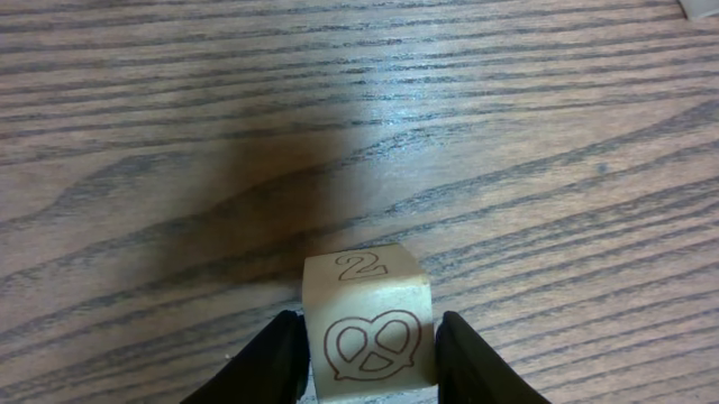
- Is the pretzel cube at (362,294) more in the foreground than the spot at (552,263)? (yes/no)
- Yes
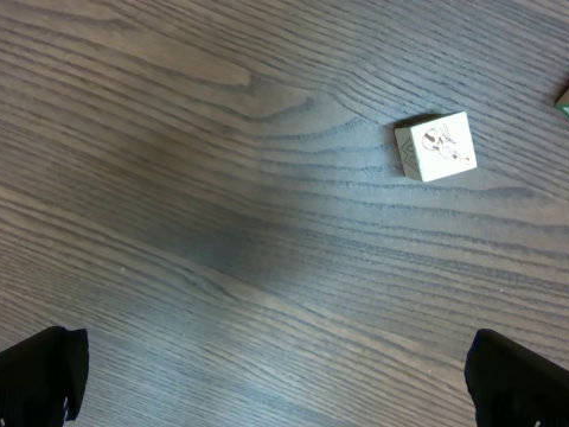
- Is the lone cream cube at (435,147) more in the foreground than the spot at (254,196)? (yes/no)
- Yes
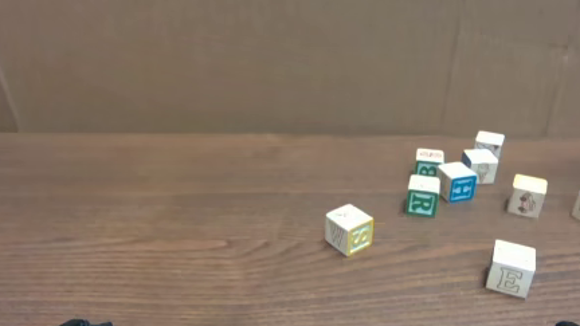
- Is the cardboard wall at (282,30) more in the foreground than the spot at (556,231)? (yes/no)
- No
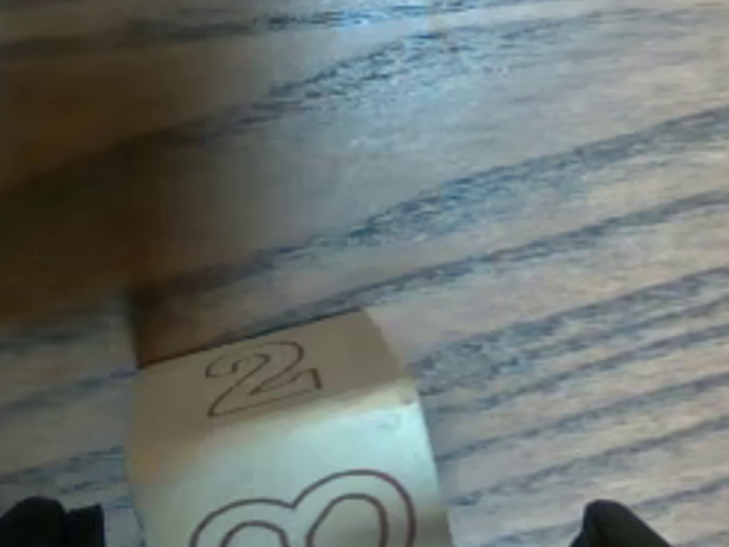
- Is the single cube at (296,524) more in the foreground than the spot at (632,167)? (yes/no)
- Yes
